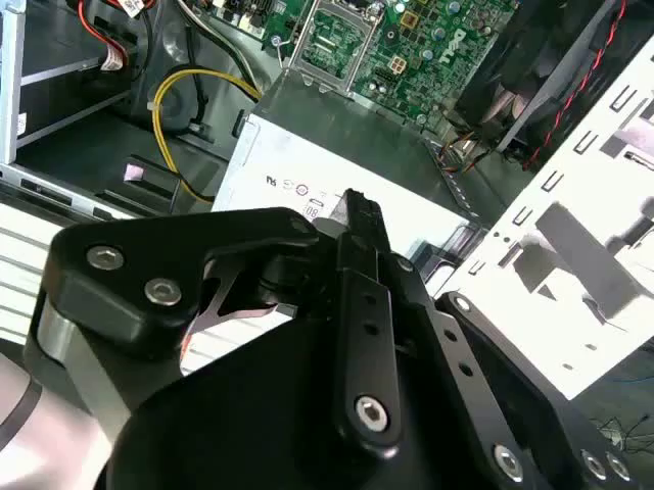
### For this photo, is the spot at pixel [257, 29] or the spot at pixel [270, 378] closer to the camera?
The spot at pixel [270, 378]

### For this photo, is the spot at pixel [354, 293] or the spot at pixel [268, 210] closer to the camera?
The spot at pixel [354, 293]

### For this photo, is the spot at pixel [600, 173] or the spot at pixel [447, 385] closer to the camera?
The spot at pixel [447, 385]

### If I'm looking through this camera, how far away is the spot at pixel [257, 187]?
220 mm

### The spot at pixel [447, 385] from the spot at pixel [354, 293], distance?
27 mm

